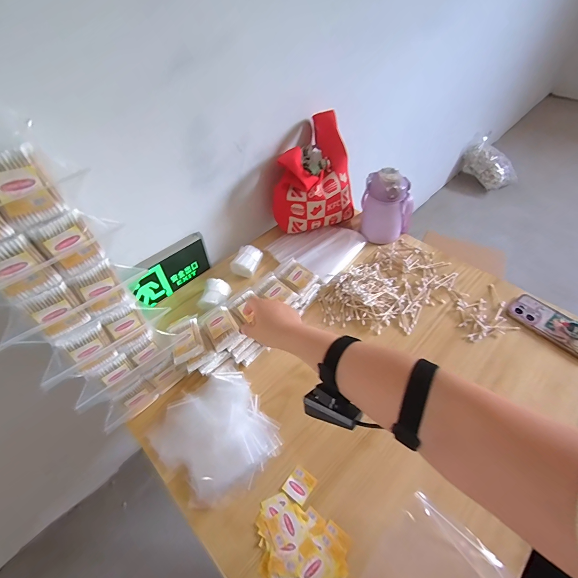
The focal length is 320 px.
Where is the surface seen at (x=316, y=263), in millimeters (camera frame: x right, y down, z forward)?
(68, -62, 781)

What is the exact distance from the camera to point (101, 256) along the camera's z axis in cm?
40.9

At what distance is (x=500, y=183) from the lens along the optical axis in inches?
72.52

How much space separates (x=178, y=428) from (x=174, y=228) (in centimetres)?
42.6

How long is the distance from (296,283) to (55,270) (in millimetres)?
399

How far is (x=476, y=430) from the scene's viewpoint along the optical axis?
0.825 feet

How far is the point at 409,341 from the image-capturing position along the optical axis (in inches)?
25.36

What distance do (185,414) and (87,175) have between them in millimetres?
502

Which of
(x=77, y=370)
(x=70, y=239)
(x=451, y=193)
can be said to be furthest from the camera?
(x=451, y=193)

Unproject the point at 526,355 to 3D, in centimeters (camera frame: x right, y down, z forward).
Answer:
(45.7, 12.8, 61.2)

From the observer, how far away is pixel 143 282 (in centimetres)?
69.9

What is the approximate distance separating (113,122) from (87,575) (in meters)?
1.081

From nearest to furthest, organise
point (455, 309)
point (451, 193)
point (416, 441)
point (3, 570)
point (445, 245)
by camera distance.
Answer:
point (416, 441) < point (455, 309) < point (3, 570) < point (445, 245) < point (451, 193)

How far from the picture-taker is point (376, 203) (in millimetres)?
802

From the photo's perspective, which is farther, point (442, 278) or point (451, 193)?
point (451, 193)

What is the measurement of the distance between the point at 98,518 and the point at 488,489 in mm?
1046

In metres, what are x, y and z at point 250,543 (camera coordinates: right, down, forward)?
(-0.055, 0.361, 0.453)

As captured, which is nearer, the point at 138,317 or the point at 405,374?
the point at 405,374

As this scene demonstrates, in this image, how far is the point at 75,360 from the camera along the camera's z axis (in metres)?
0.447

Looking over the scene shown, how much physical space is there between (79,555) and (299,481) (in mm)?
764

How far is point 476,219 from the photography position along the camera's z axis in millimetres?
1820

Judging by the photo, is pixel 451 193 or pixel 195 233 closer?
pixel 195 233

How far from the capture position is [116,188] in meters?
0.659
